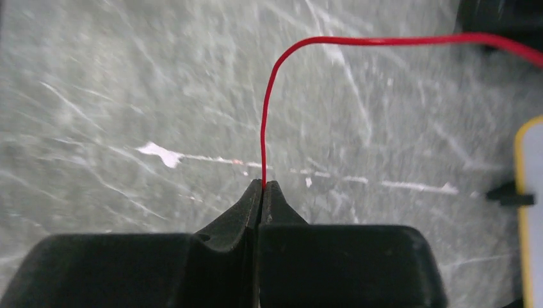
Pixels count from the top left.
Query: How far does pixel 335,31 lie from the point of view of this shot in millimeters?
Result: approximately 259 millimetres
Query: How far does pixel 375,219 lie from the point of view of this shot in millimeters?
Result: approximately 285 millimetres
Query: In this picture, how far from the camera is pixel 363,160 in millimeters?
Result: approximately 277 millimetres
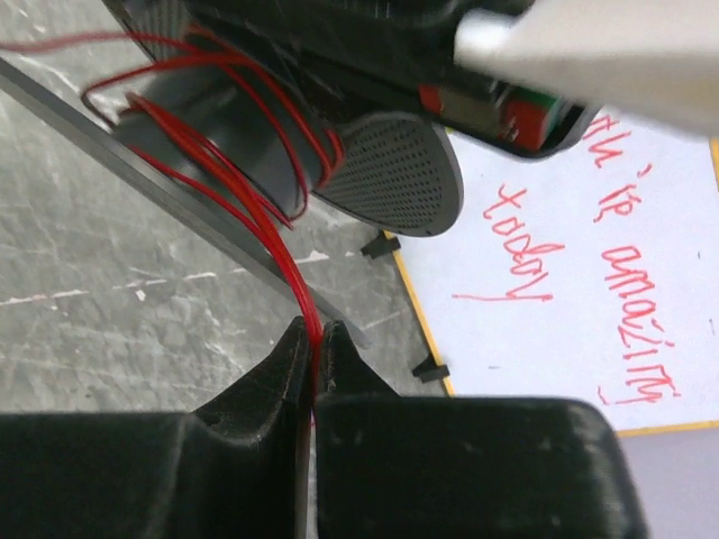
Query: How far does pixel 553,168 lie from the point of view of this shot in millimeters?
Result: approximately 424 millimetres
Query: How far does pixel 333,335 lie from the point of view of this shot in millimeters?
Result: approximately 122 millimetres
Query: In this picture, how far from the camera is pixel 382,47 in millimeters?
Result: approximately 69 millimetres
